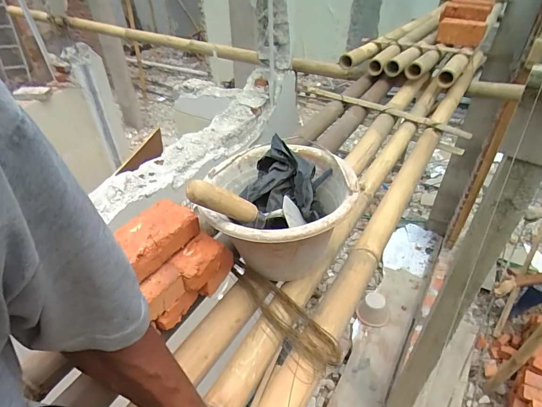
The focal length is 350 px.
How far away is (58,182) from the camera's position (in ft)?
0.68

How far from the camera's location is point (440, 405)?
2192 millimetres

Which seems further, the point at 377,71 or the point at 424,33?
the point at 424,33

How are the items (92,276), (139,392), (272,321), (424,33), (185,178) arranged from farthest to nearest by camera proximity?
(424,33) > (185,178) > (272,321) > (139,392) > (92,276)

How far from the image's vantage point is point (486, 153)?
253.3 cm

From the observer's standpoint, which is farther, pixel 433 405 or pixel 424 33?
pixel 433 405

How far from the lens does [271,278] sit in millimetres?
624

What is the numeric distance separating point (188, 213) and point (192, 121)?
1546mm

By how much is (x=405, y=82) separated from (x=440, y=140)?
34.0 cm

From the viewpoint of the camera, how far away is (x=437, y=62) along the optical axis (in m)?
1.33

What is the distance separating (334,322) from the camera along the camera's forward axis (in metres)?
0.58

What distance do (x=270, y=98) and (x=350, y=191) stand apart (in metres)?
1.12

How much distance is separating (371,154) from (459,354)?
2.10 metres

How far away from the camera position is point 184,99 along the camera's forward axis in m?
2.06

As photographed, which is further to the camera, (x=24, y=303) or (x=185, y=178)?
(x=185, y=178)

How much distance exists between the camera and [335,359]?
0.52 m

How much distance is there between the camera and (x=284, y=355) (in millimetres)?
531

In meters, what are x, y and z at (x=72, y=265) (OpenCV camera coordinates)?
(-0.137, 0.043, 0.245)

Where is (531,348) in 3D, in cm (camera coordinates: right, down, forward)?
(157.2, 87.7, 214.0)

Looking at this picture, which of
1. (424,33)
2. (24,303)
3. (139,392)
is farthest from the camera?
(424,33)

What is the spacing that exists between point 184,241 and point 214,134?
889 mm

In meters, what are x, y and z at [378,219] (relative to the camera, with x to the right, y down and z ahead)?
(0.224, 0.032, 0.738)

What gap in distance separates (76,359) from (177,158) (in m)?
0.98
